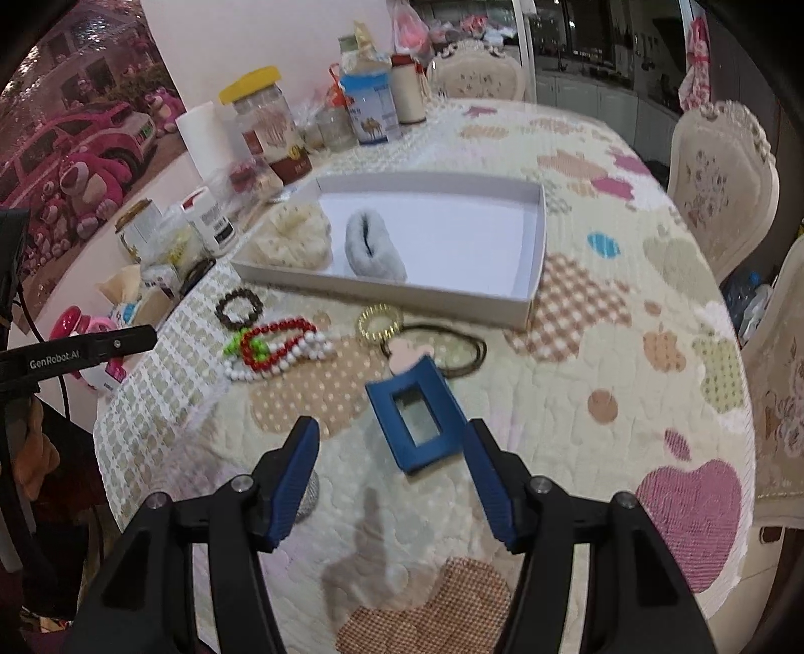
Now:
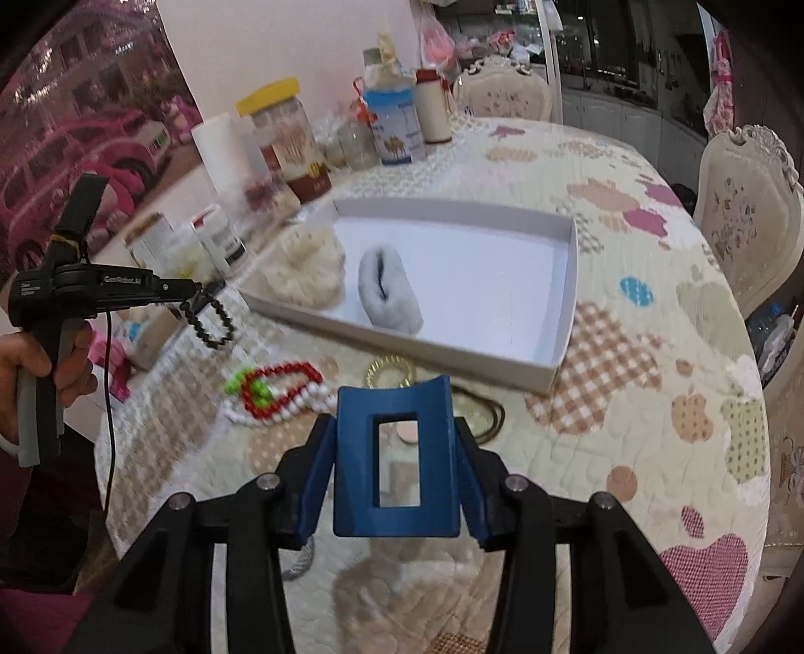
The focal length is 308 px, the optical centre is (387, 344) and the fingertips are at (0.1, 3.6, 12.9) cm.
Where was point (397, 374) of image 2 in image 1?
[386, 320]
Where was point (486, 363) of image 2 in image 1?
[466, 302]
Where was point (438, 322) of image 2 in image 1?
[421, 274]
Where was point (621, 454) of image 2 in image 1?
[598, 380]
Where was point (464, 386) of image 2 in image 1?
[448, 326]
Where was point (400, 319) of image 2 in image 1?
[386, 270]
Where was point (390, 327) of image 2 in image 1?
[377, 276]
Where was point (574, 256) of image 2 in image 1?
[542, 216]
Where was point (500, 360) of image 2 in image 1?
[479, 297]
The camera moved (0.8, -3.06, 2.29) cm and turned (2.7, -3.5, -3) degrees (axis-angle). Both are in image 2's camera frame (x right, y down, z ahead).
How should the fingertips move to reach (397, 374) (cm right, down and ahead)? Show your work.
Same point in image 1: (386, 320)
Lens distortion: small
With the camera's turn undone = (386, 320) rotated by (-2.7, 3.5, 3) degrees = (406, 335)
Shift in y = 335 - 374 = -39 px
Pixels from centre = 335 - 344 = -9 px
Depth = (focal length * move down - pixels from centre * move ahead) / shift = (308 * (-3.06) - (-9) * 2.29) / (-39) = (-942.48 - (-20.61)) / (-39) = -921.87 / (-39) = 23.6 cm
Right of the camera = (x - centre x) * depth / focal length = (397 - 387) * 23.6 / 308 = 0.8 cm
Down from the camera = (y - centre y) * depth / focal length = (374 - 344) * 23.6 / 308 = 2.3 cm
Offset = (right, down, depth) - fingertips = (0.8, 2.3, 23.6) - (0.1, 3.6, 12.9) = (0.7, -1.3, 10.7) cm
Is that point where the fingertips would close? no
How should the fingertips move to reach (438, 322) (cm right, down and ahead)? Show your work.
Same point in image 1: (421, 274)
Lens distortion: small
With the camera's turn undone = (421, 274) rotated by (-2.7, 3.5, 3) degrees = (443, 291)
Shift in y = 291 - 322 = -31 px
Pixels from centre = 291 - 344 = -53 px
Depth = (focal length * move down - pixels from centre * move ahead) / shift = (308 * (-3.06) - (-53) * 2.29) / (-31) = (-942.48 - (-121.37)) / (-31) = -821.11 / (-31) = 26.5 cm
Right of the camera = (x - centre x) * depth / focal length = (438 - 387) * 26.5 / 308 = 4.4 cm
Down from the camera = (y - centre y) * depth / focal length = (322 - 344) * 26.5 / 308 = -1.9 cm
Offset = (right, down, depth) - fingertips = (4.4, -1.9, 26.5) - (0.1, 3.6, 12.9) = (4.3, -5.5, 13.6) cm
Is that point where the fingertips would close? no
